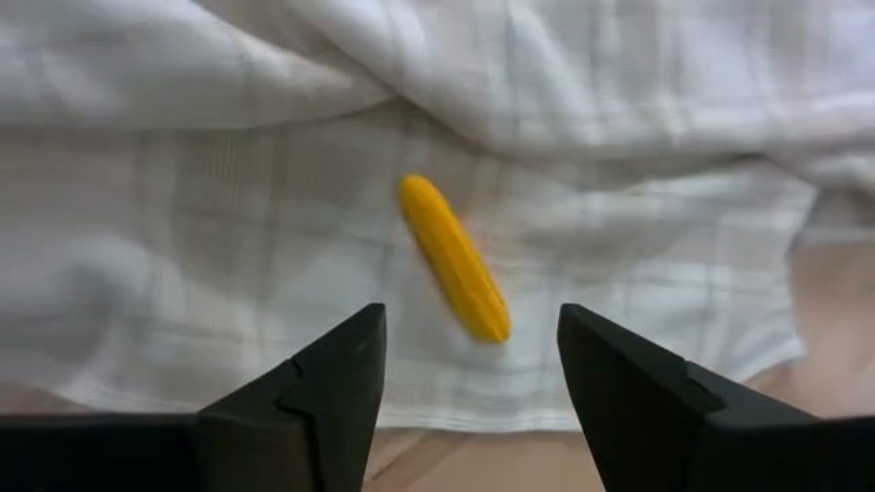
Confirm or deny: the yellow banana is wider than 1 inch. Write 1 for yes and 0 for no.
0
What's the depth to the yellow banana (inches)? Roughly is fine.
6 inches.
